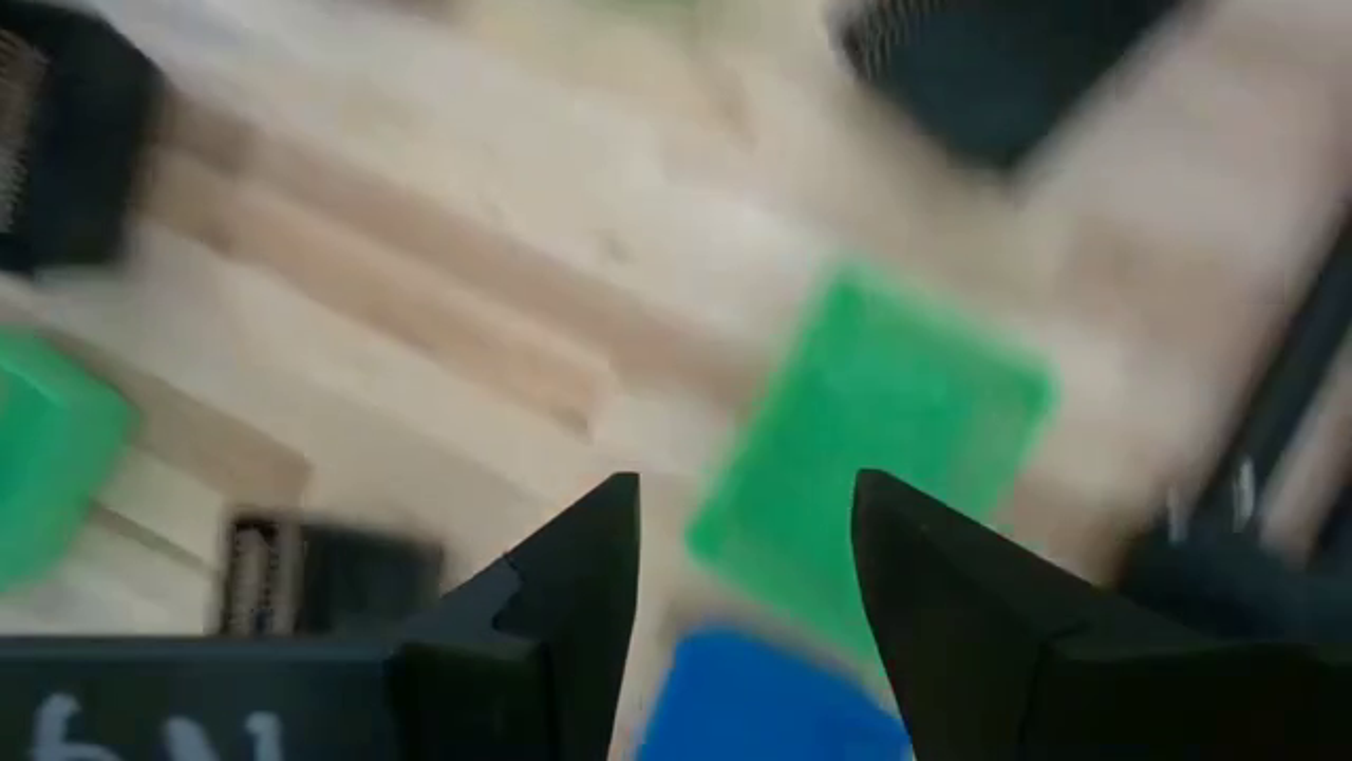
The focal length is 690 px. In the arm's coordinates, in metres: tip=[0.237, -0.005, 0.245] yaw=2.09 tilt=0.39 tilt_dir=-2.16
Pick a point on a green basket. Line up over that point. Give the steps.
Green basket: at (909, 398)
Where the gripper would land: (790, 414)
Offset right in the picture: about 0.063 m
Offset up in the picture: about 0.009 m
Picture right, in the arm's axes = (cos(yaw), sin(yaw)) = (cos(2.09), sin(2.09)) = (-0.496, 0.868)
Picture up, in the arm's axes = (-sin(yaw), cos(yaw)) = (-0.868, -0.496)
Move = offset right * picture right + offset up * picture up = 0.063 * (-0.496, 0.868) + 0.009 * (-0.868, -0.496) = (-0.039, 0.050) m
Target = tip + move = (0.237, -0.005) + (-0.039, 0.050) = (0.198, 0.045) m
Distance to move = sqrt((-0.039)^2 + 0.050^2) = 0.063 m
Already lined up (within 0.02 m)? 0.063 >= 0.02, so no
